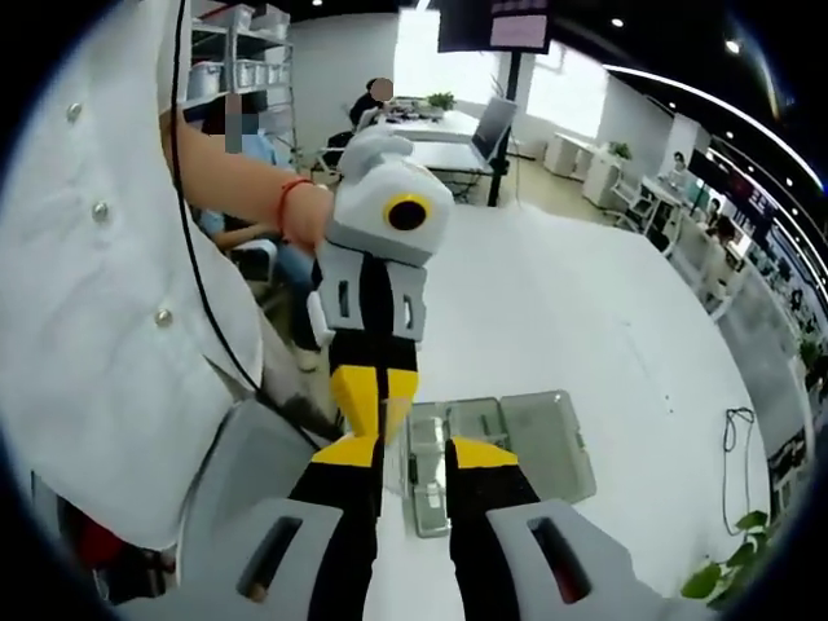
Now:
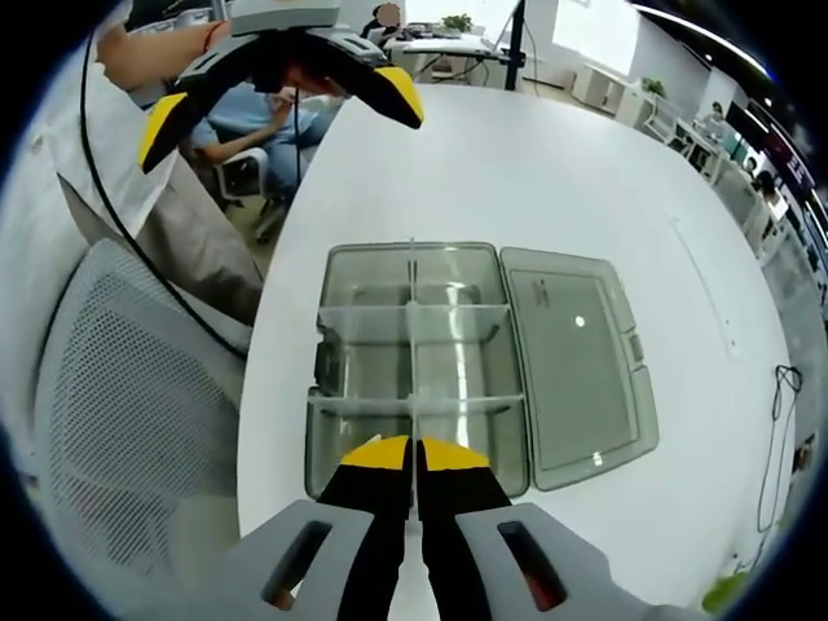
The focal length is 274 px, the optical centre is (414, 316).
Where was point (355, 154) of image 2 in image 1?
hidden
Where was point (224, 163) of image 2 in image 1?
[234, 249]
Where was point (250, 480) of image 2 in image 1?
hidden
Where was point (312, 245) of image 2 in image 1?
hidden
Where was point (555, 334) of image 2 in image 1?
[531, 441]
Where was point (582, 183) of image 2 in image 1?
[553, 314]
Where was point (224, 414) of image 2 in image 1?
hidden
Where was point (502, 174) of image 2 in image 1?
[496, 319]
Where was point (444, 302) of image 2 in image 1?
[467, 426]
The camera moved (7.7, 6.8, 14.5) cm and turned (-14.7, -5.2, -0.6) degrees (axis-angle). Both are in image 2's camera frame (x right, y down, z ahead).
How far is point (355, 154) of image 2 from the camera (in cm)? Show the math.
Same point in image 1: hidden, so can't triangulate
Estimated depth ≈ 32.4 cm
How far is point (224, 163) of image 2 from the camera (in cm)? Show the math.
Same point in image 1: (234, 249)
Lens distortion: too large to triangulate
Estimated depth ≈ 71.5 cm
